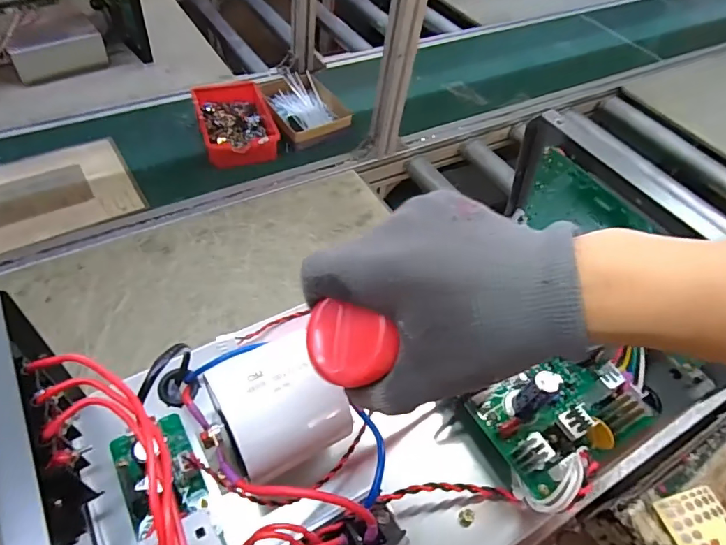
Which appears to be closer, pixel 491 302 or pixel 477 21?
pixel 491 302

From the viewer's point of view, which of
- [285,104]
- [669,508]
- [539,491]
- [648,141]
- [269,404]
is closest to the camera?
[269,404]

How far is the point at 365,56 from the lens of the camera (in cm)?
118.1

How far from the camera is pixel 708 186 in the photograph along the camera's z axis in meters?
1.094

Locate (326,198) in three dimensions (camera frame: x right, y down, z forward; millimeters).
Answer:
(-68, -133, 857)

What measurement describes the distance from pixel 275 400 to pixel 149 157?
74.2 cm

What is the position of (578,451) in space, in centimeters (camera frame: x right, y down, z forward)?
(14.1, 11.7, 32.4)

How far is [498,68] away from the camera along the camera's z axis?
1.267 meters

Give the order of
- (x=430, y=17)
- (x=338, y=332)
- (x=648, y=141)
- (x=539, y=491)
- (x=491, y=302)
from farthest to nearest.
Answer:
(x=430, y=17), (x=648, y=141), (x=539, y=491), (x=338, y=332), (x=491, y=302)

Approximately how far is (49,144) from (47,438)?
2.869 feet

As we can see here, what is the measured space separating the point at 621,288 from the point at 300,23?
1.053 metres

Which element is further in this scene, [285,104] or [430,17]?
[430,17]

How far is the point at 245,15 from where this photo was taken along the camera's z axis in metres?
1.653

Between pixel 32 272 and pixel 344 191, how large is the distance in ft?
1.719

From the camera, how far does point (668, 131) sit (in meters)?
1.115

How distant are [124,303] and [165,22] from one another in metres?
0.722

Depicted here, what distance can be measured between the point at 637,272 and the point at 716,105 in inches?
55.40

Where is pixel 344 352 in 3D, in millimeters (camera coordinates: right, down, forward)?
(-9, 36, 214)

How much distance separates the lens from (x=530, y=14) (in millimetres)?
1556

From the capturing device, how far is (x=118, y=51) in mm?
1103

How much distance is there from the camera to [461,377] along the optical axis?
19.8 cm

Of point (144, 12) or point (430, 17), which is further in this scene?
point (430, 17)

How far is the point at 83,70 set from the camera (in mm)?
1032
